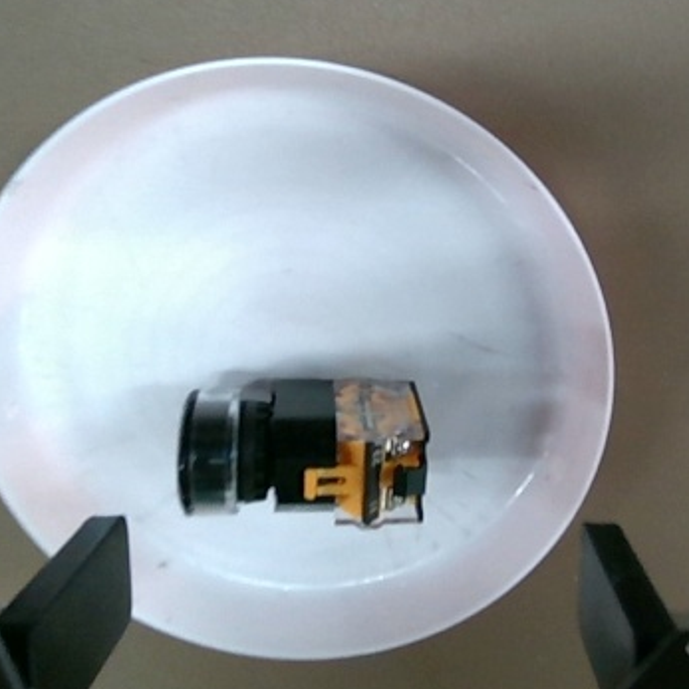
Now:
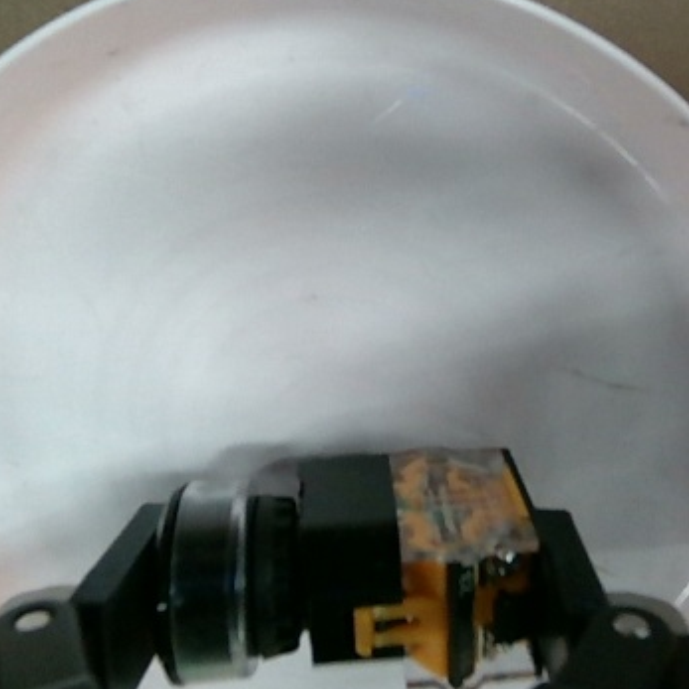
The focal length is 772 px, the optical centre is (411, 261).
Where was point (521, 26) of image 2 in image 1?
[439, 116]
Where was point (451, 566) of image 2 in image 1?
[368, 445]
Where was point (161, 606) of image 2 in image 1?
[182, 466]
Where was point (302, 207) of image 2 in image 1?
[288, 210]
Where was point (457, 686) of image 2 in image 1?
[367, 523]
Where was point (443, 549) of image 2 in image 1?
[364, 434]
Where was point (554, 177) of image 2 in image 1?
[456, 207]
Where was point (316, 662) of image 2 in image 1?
[277, 505]
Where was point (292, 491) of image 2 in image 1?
[267, 398]
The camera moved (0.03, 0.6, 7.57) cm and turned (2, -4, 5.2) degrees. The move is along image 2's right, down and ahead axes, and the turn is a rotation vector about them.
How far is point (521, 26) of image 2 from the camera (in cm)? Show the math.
Same point in image 1: (439, 116)
Lens distortion: small
With the camera's turn undone = (439, 116) rotated by (-2, 4, -5.2) degrees = (481, 139)
Disparity in y = 139 - 26 = 113 px
Pixels from centre = 139 - 261 = -122 px
Depth = (focal length * move down - pixels from centre * move ahead) / disparity = (772 * 0.6 - (-122) * 7.57) / 113 = (463.2 - (-923.54)) / 113 = 1386.74 / 113 = 12.3 cm
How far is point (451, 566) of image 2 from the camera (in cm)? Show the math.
Same point in image 1: (368, 445)
Lens distortion: small
With the camera's turn undone = (368, 445) rotated by (-2, 4, -5.2) degrees = (440, 474)
Disparity in y = 474 - 566 = -92 px
Pixels from centre = 474 - 261 = 213 px
Depth = (focal length * move down - pixels from centre * move ahead) / disparity = (772 * 0.6 - 213 * 7.57) / (-92) = (463.2 - 1612.41) / (-92) = -1149.21 / (-92) = 12.5 cm
